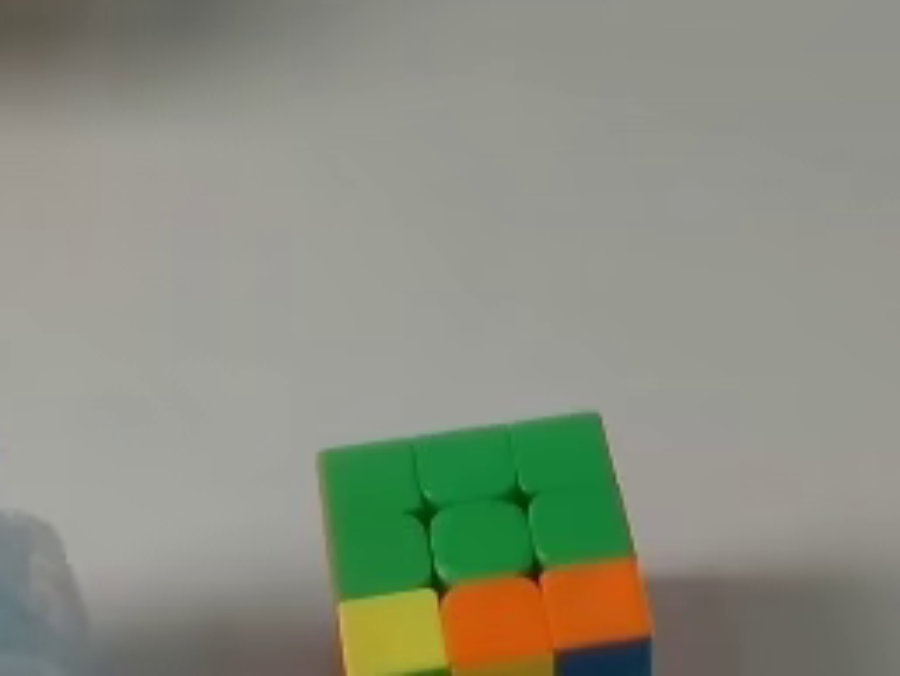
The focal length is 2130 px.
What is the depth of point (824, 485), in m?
0.480
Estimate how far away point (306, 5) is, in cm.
57.8
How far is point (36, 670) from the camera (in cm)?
32.9
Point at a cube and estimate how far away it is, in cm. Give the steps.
Pixel: (495, 614)
Edges: (342, 647), (647, 603)
Span in the image = √((647 − 342)² + (647 − 603)²) = 308 px
Physical span ≈ 5.4 cm
Distance = focal length × physical span ÷ span in the image = 2130 × 5.4 ÷ 308 = 37.3 cm
